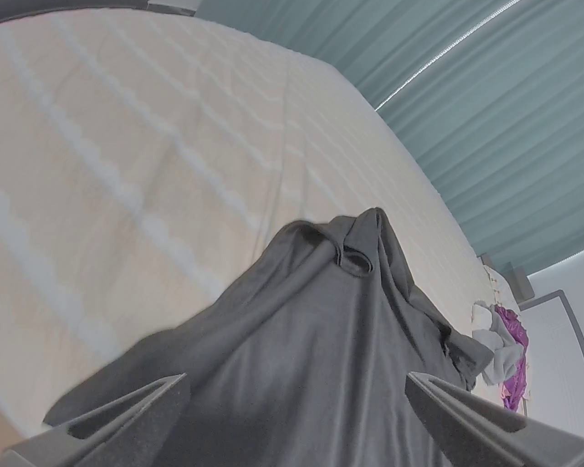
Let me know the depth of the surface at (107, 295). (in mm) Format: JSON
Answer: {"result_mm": 115}
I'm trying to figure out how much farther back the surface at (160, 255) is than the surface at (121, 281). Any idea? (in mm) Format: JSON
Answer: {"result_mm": 23}
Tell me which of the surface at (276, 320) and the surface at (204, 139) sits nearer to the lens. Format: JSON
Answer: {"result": "surface at (276, 320)"}
